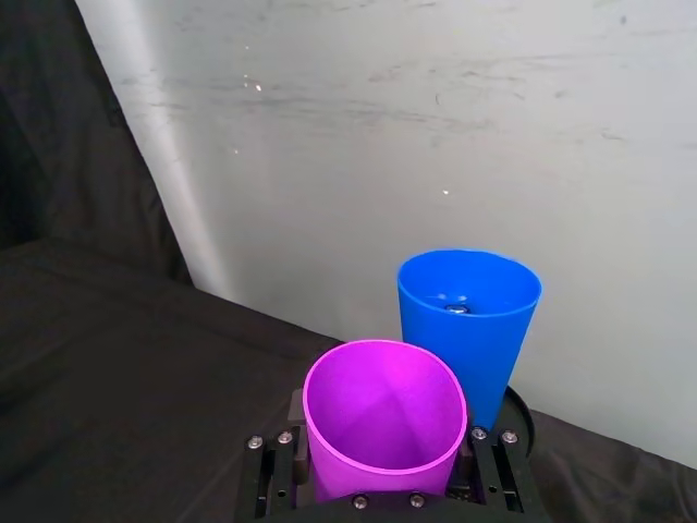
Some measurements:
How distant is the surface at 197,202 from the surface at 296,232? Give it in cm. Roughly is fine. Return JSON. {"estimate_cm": 27}
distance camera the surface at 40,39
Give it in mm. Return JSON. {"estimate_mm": 671}
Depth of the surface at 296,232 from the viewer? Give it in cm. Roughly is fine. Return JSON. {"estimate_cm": 82}
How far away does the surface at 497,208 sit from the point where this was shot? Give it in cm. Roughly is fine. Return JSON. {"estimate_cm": 58}
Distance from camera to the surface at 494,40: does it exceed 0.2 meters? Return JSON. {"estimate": true}
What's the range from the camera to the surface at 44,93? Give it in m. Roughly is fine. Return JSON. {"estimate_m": 0.69}
